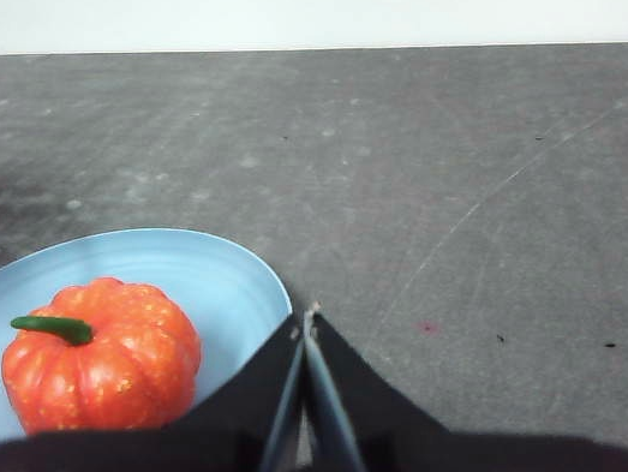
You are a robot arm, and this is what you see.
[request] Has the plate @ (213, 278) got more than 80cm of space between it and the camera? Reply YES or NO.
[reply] NO
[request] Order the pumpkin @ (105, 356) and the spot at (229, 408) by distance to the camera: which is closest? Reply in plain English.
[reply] Pretty sure it's the spot at (229, 408).
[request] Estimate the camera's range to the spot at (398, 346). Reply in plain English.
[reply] 28.5cm from the camera.
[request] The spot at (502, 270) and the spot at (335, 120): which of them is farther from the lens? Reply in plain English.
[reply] The spot at (335, 120), I'd say.
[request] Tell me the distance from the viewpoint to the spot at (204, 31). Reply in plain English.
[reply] Around 75.7cm.
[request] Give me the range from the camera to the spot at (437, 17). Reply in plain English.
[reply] I'd estimate 69.5cm.
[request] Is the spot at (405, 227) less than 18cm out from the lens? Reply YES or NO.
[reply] NO
